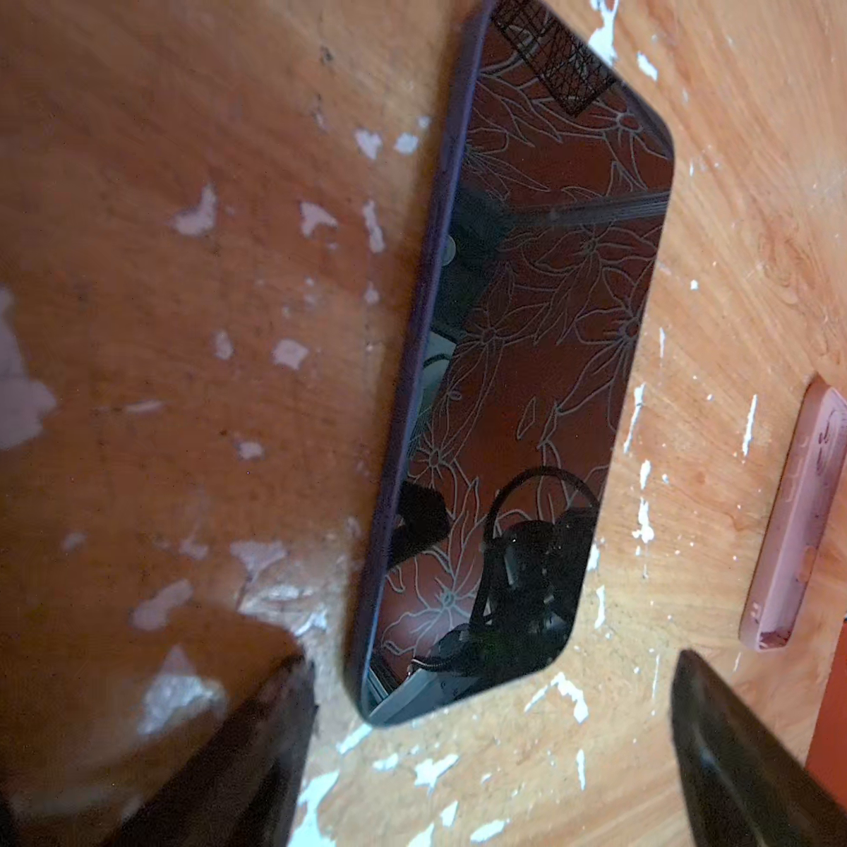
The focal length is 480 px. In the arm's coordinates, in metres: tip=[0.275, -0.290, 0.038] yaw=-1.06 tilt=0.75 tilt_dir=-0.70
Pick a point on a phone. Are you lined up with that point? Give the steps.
Phone: at (550, 198)
Going straight down, the gripper lands at: (419, 627)
Error right in the image ≈ 0.037 m
Error up in the image ≈ 0.090 m
Image right, in the arm's axes = (cos(yaw), sin(yaw)) = (cos(-1.06), sin(-1.06)) = (0.489, -0.872)
Image up, in the arm's axes = (-sin(yaw), cos(yaw)) = (0.872, 0.489)
Move = error right * image right + error up * image up = 0.037 * (0.489, -0.872) + 0.090 * (0.872, 0.489) = (0.097, 0.012) m
Goal = tip + move = (0.275, -0.290) + (0.097, 0.012) = (0.372, -0.278) m
Length of the move = sqrt(0.097^2 + 0.012^2) = 0.098 m
Lined up (within 0.02 m)? 0.098 >= 0.02, so no
